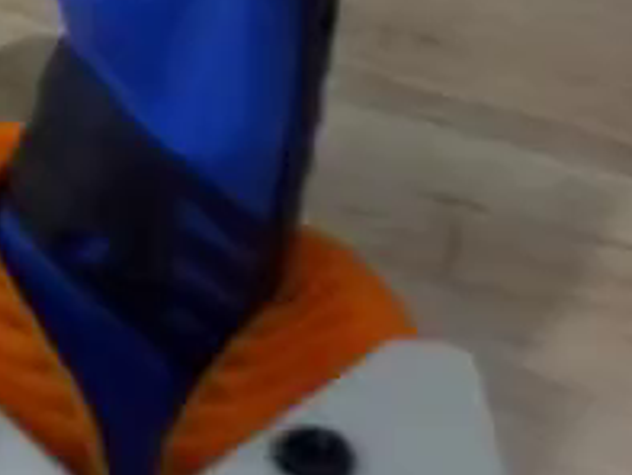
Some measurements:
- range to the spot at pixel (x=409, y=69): 23.9 centimetres
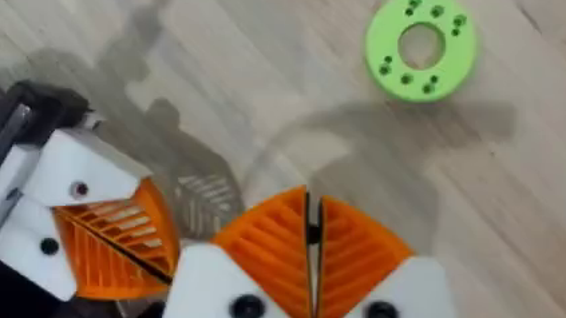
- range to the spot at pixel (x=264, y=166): 43.2 centimetres
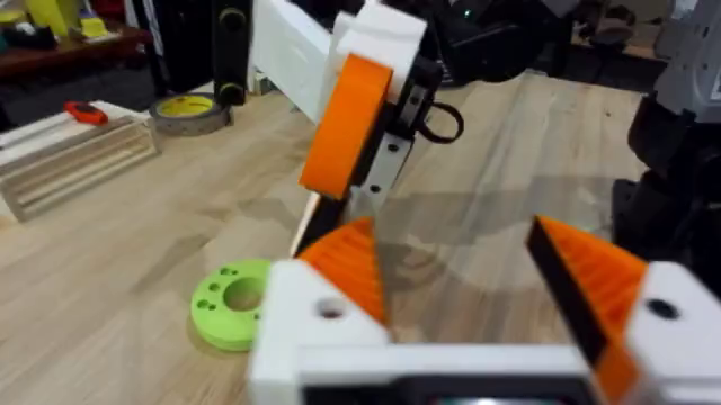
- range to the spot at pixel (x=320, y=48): 26.5 centimetres
